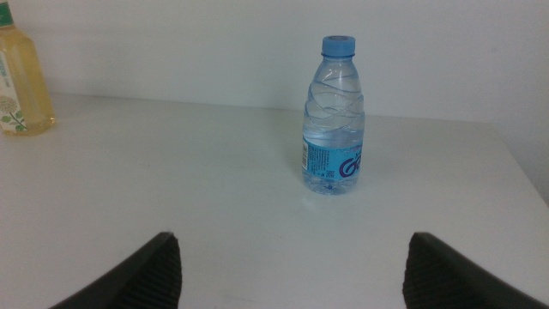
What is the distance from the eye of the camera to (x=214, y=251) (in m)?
0.356

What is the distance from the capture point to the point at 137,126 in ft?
1.945

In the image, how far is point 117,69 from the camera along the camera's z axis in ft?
2.210

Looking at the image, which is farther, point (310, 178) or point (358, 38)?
point (358, 38)

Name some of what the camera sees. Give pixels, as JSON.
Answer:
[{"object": "upright water bottle", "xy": [333, 116]}]

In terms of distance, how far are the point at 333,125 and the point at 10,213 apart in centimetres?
34.6

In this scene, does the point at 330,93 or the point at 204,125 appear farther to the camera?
the point at 204,125

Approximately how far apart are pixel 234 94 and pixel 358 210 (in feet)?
1.092

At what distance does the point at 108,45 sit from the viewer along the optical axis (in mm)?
656

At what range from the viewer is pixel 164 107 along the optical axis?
657mm

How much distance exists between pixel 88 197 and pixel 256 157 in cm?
20.2

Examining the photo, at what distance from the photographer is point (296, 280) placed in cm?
32.4

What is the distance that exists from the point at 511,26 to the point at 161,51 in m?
0.520

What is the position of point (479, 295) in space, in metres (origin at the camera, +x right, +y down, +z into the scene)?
(0.042, 0.029, 0.080)

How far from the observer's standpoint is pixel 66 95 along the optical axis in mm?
711

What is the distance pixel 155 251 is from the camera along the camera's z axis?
9.9cm

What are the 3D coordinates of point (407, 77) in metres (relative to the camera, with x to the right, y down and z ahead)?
(0.201, -0.116, 0.589)

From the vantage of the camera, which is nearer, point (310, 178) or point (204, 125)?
point (310, 178)
